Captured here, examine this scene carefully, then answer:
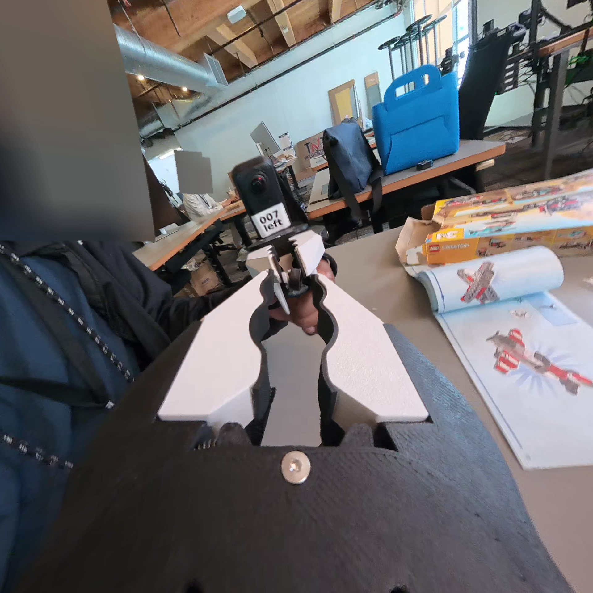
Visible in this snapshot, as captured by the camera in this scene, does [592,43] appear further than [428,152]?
Yes

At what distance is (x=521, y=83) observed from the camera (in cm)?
191.9

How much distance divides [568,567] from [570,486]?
0.05 meters

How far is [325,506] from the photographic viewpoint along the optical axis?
0.04 meters

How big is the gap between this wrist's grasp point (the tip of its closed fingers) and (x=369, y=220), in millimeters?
1001

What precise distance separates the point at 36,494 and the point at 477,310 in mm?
467

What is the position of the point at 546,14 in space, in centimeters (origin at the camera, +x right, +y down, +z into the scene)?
(170.7, -192.8, 169.9)

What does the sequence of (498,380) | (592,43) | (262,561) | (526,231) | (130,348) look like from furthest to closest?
(592,43)
(526,231)
(130,348)
(498,380)
(262,561)

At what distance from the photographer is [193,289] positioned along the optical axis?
2.74 m

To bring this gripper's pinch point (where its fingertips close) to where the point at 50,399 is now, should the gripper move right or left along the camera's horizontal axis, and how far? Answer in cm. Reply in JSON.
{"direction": "left", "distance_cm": 21.3}

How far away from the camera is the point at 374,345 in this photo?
86 millimetres

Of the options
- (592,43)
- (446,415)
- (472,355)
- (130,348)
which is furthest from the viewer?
(592,43)

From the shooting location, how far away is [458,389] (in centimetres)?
25.5

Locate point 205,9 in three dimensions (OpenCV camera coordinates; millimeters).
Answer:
(-1234, -3891, 3376)

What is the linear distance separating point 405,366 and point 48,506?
284 mm

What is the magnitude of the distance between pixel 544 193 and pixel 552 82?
238.2cm

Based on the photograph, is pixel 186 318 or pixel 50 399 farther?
pixel 186 318

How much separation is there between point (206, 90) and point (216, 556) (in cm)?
657.3

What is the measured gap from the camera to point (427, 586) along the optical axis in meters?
0.04

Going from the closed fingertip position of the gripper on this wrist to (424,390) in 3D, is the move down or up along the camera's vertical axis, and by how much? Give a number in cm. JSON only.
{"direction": "down", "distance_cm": 4.2}

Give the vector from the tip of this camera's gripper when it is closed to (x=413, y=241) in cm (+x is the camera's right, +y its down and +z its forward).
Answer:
(24.3, -9.8, 36.2)

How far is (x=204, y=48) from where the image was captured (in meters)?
4.53

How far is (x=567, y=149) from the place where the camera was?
2432mm

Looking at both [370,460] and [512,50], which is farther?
[512,50]

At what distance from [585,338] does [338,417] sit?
1.079 feet

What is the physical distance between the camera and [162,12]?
11.096 ft

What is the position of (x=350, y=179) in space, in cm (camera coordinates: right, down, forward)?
(22.0, -47.8, 101.9)
